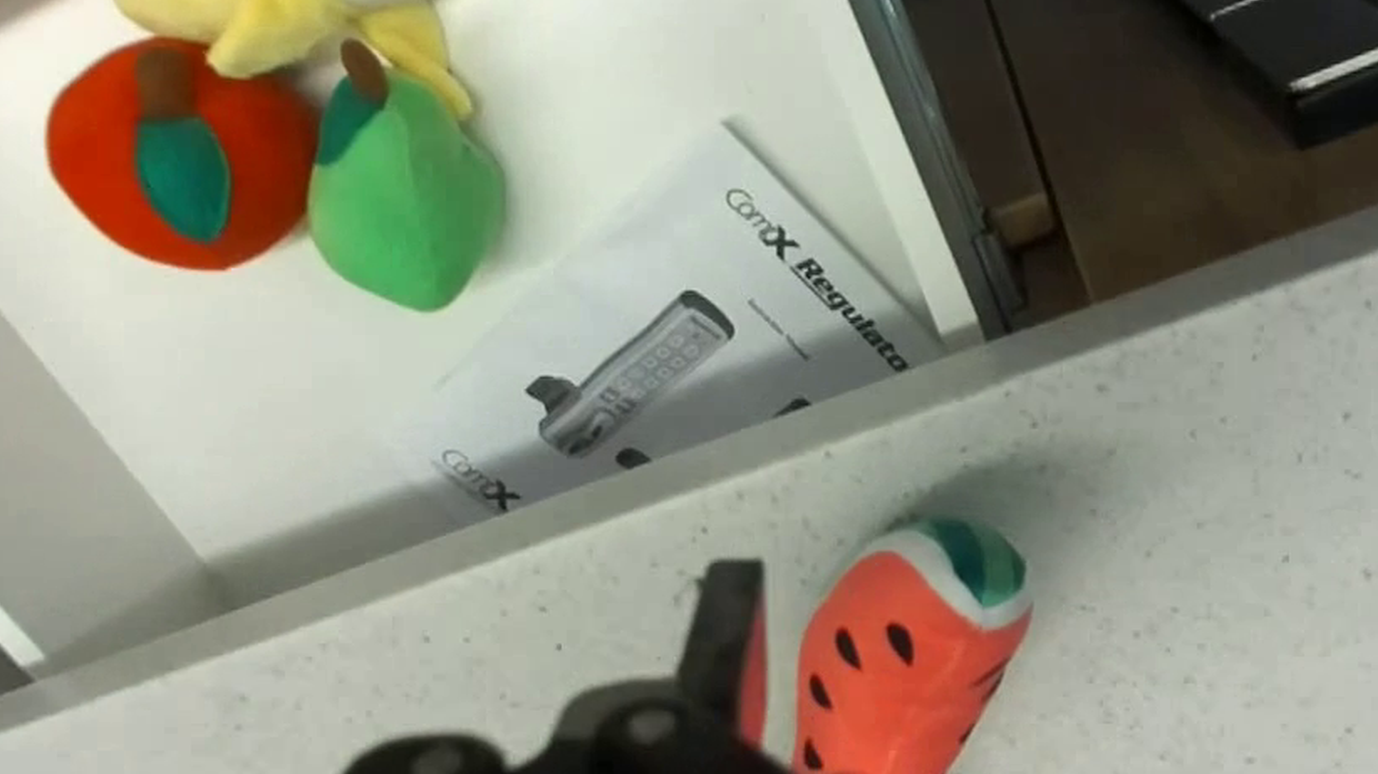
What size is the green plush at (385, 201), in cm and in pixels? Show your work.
Real span ≈ 7.0 cm
Edge pixels: (341, 275), (445, 105)
Span in the image = sqrt((445 - 341)^2 + (275 - 105)^2) = 199 px
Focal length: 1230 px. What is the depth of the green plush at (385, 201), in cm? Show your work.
Depth = focal length * real span / span in the image = 1230 * 7.0 / 199 = 43.3 cm
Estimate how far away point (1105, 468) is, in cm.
33.4
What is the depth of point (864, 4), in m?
0.36
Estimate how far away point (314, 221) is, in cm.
43.0
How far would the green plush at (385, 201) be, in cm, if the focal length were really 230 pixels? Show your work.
Depth = focal length * real span / span in the image = 230 * 7.0 / 199 = 8.1 cm
